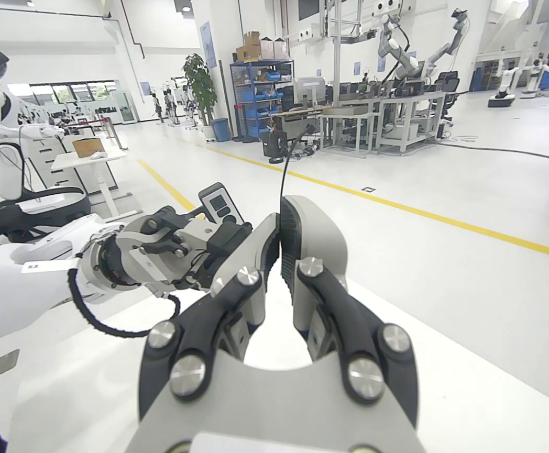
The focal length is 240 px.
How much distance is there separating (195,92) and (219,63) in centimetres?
102.7

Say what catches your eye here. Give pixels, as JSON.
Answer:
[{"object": "zip tie", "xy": [283, 173]}]

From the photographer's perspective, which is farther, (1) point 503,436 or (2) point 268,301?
(2) point 268,301

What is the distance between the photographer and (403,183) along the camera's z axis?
2.68m

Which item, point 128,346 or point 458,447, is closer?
point 458,447

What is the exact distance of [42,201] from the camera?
229.6 cm

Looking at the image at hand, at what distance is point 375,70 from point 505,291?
19.201ft

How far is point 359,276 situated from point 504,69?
793.4 centimetres

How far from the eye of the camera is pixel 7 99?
1.91 m

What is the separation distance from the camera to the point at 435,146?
374.6 centimetres

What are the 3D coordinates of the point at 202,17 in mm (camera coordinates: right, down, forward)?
(-1571, -4595, 4824)

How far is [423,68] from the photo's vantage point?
3259 mm

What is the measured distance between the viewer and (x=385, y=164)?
3.27m

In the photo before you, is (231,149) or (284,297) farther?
(231,149)

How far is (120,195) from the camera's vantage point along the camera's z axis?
316.7cm

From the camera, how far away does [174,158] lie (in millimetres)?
4759

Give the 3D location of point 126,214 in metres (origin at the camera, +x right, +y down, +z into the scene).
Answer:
(-1.630, -0.138, 2.595)

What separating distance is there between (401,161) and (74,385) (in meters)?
3.83
